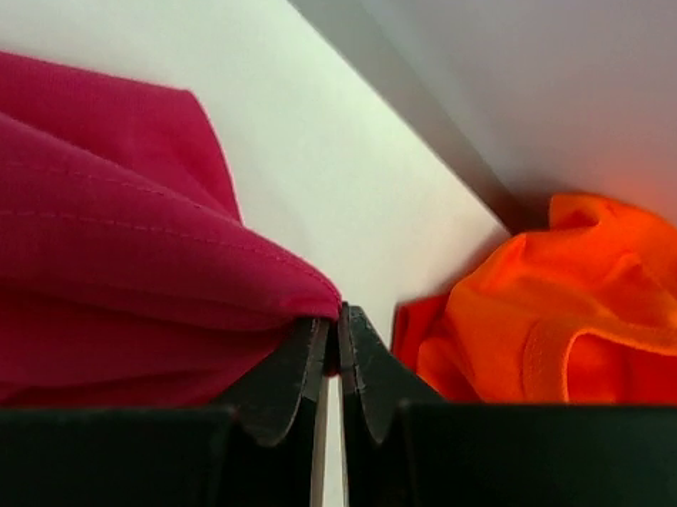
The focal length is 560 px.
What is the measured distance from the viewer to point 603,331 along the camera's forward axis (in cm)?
19.3

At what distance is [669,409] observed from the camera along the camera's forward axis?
0.114 feet

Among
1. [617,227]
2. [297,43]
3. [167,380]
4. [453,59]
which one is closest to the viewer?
[167,380]

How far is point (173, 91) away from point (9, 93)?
36 millimetres

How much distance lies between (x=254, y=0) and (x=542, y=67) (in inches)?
3.96

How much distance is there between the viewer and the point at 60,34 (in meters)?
0.111

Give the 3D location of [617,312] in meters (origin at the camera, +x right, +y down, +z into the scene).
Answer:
(0.116, 0.024, 0.234)

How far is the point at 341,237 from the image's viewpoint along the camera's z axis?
0.620 feet

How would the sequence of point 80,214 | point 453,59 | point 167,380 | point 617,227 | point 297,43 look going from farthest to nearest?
point 617,227
point 453,59
point 297,43
point 167,380
point 80,214

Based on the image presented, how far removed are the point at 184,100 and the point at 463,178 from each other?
0.162 meters

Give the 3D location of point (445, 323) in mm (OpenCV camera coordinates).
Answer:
(42, 28, 224)

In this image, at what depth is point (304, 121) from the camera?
0.166 meters

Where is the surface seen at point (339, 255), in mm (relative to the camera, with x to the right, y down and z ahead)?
(0, 1, 191)

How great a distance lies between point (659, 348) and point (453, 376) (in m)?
0.073

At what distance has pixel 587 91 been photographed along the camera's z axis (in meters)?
0.192

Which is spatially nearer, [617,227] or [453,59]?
[453,59]

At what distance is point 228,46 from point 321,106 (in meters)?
0.037

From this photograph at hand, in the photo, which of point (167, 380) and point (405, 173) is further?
point (405, 173)

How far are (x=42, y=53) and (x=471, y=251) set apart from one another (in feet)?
0.633

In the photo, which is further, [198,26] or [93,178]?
[198,26]

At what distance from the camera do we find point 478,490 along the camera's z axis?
1.22 inches

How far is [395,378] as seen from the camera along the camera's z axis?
0.093 meters

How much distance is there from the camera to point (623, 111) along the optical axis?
7.72 inches
